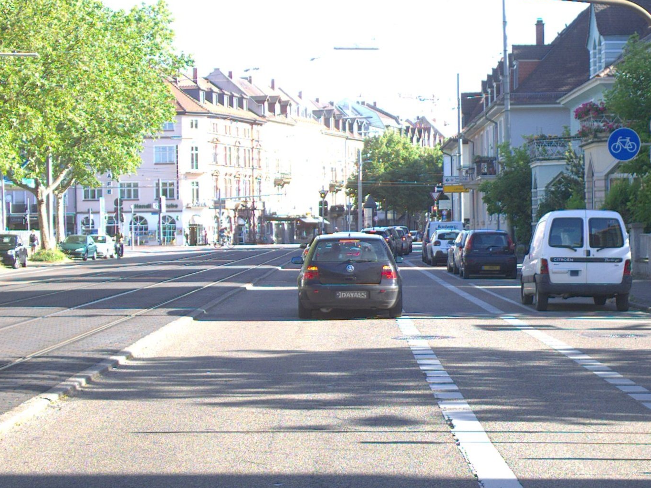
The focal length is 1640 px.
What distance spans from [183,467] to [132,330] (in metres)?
11.9

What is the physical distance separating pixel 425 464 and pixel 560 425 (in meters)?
2.33

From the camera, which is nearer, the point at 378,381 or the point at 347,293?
the point at 378,381

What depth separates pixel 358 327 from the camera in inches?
953

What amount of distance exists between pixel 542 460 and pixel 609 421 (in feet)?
7.36

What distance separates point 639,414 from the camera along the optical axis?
43.2 ft

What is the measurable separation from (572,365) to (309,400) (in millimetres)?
4203

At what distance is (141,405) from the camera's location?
1399 centimetres

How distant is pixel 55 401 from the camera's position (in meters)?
13.5

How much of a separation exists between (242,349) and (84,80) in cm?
5672

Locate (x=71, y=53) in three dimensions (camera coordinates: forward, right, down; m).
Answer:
(68.47, -10.56, -7.88)

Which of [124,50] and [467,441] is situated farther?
[124,50]

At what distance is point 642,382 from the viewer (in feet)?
51.5

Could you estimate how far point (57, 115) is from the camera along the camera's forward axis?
222 feet

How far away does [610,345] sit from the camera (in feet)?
66.1

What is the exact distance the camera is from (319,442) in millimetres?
11464

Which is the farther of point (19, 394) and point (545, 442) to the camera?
point (19, 394)

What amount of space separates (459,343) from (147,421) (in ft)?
28.0

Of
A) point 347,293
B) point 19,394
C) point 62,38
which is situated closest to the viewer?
point 19,394

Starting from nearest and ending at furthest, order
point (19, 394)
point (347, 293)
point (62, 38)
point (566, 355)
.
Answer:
point (19, 394) < point (566, 355) < point (347, 293) < point (62, 38)

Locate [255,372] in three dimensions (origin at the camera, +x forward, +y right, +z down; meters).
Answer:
(16.78, -0.71, 1.31)

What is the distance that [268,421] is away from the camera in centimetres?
1268

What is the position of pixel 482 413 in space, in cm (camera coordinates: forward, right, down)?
(1307, 126, 135)
